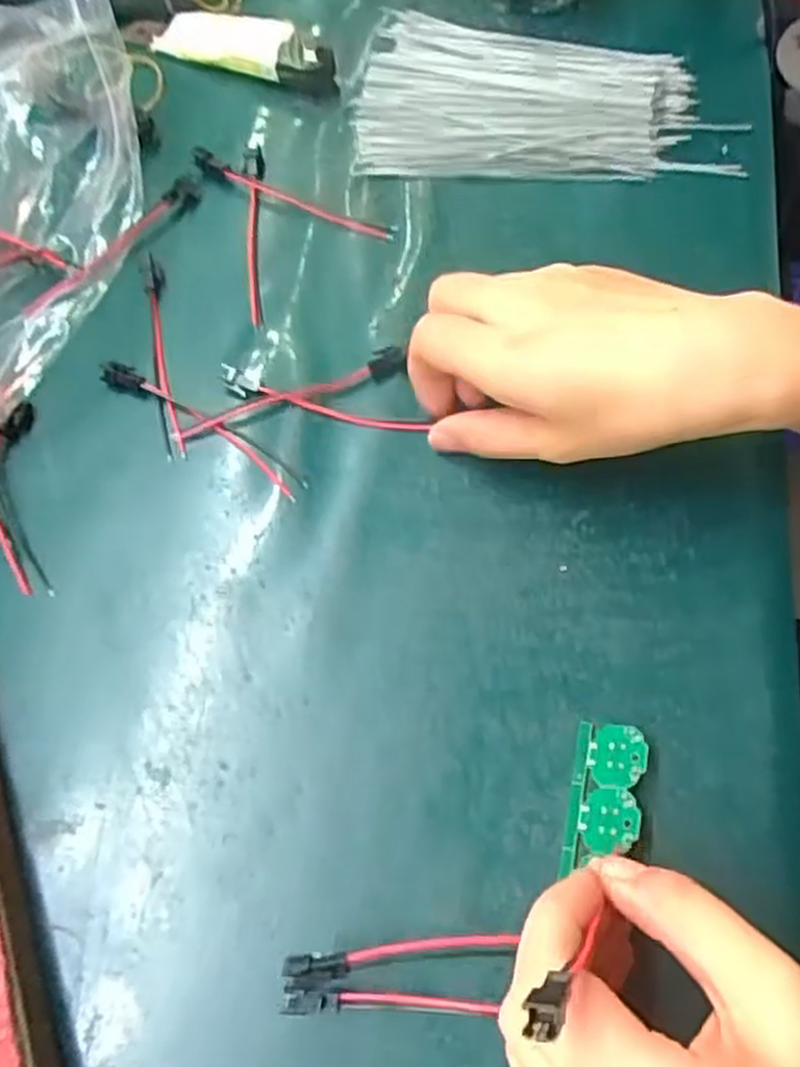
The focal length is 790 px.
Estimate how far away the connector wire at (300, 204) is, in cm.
37.3
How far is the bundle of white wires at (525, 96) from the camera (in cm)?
40.5
